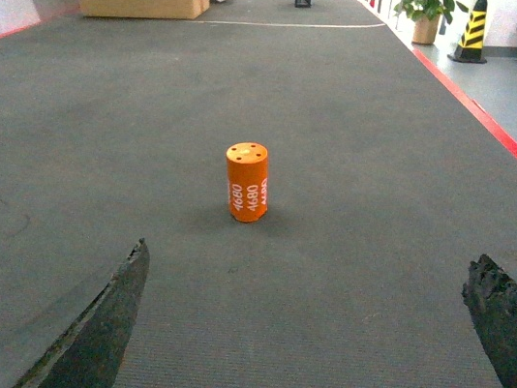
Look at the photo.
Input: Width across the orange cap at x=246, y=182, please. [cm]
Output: ~4.4cm.
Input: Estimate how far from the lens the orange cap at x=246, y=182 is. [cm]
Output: ~41.5cm.
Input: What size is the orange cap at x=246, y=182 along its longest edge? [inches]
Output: ~3.6in.
